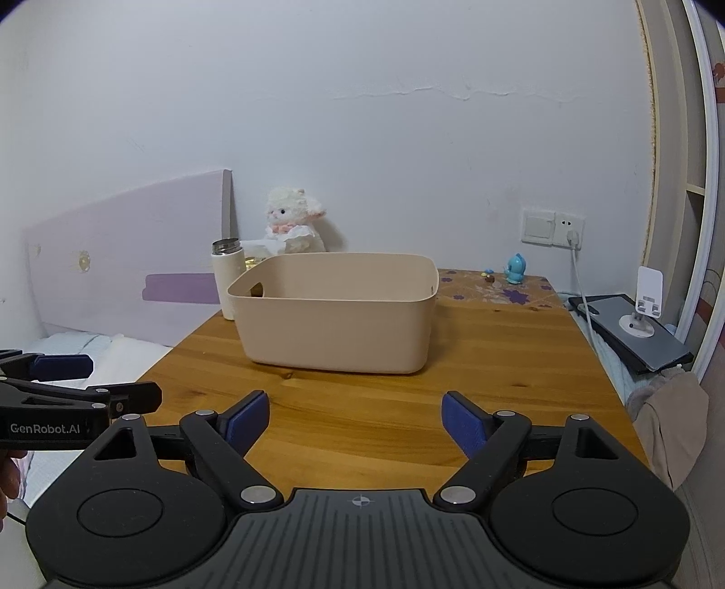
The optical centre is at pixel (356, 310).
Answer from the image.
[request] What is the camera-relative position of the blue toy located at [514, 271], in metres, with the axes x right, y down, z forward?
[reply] (0.361, -0.111, 0.732)
